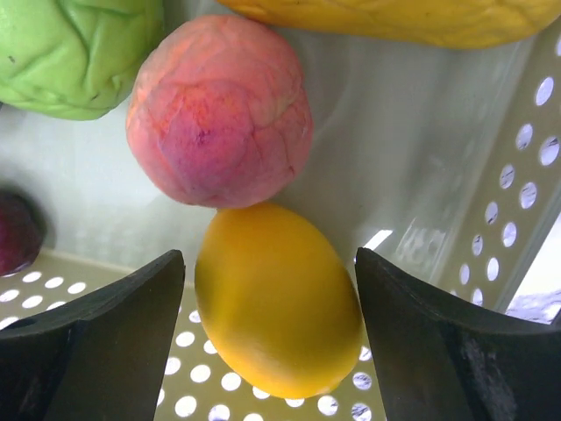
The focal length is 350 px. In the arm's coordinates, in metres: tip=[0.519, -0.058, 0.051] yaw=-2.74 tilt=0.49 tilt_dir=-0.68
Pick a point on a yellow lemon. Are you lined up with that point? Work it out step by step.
Yellow lemon: pixel (277, 302)
Going straight down, the gripper lands at: (268, 257)
Error right in the picture ≈ 0.012 m
Error up in the picture ≈ 0.005 m (measured in the arm's xy plane; from this camera angle, the point appears below the landing spot)
Picture right, in the arm's axes = (cos(yaw), sin(yaw)) = (cos(-2.74), sin(-2.74)) = (-0.920, -0.391)
Picture up, in the arm's axes = (-sin(yaw), cos(yaw)) = (0.391, -0.920)
Move = error right · picture right + error up · picture up = 0.012 · (-0.920, -0.391) + 0.005 · (0.391, -0.920) = (-0.009, -0.009) m
Target = tip + move = (0.519, -0.058) + (-0.009, -0.009) = (0.510, -0.067) m
Length of the move = √((-0.009)² + (-0.009)²) = 0.013 m
Lined up (within 0.02 m)? 0.013 < 0.02, so yes
